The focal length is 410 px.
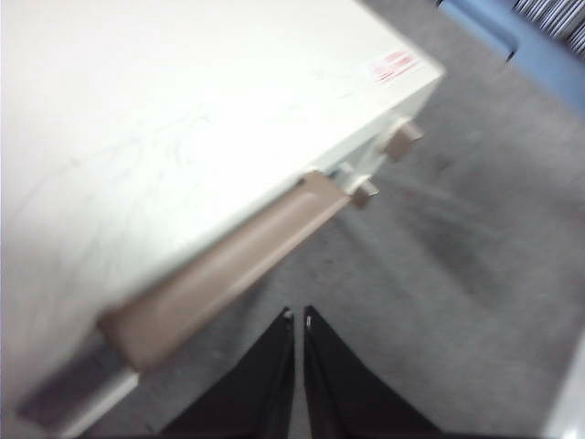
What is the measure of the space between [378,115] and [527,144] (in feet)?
1.694

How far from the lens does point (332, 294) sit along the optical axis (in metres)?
0.418

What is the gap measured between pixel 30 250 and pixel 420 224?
1.408 feet

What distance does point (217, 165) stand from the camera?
19.9 centimetres

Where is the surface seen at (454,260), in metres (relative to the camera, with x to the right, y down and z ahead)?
(0.183, 0.047, 0.490)

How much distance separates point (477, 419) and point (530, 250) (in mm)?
244

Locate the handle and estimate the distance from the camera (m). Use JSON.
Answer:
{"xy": [228, 270], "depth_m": 0.186}

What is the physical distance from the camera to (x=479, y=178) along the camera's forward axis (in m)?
0.584

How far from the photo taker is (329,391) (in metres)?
0.076

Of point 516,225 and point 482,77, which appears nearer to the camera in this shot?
point 516,225

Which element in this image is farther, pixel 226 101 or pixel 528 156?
pixel 528 156

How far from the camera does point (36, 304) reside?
0.146m

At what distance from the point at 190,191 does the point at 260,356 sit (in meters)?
0.114

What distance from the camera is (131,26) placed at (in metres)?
0.233

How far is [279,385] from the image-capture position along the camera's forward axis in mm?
84

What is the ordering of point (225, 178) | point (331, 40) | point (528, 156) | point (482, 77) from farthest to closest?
point (482, 77)
point (528, 156)
point (331, 40)
point (225, 178)

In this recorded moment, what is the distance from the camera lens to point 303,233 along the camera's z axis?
210mm

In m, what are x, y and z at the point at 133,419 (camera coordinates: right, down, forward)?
(-0.124, 0.149, 0.313)
